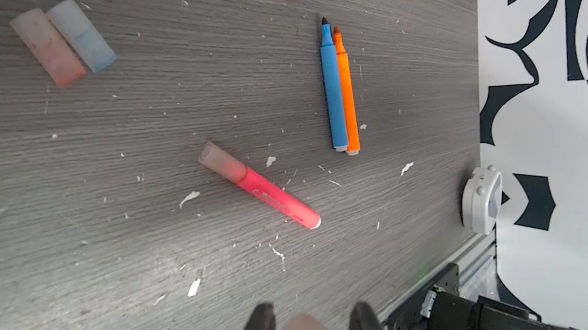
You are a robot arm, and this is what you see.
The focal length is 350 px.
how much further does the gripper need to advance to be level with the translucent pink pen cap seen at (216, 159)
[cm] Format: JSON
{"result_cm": 15.4}
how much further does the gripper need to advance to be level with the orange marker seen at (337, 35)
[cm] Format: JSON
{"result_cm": 28.7}
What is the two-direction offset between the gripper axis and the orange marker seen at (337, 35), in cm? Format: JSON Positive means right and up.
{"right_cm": 3.1, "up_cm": 0.8}
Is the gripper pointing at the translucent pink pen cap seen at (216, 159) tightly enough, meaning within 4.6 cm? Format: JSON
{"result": false}
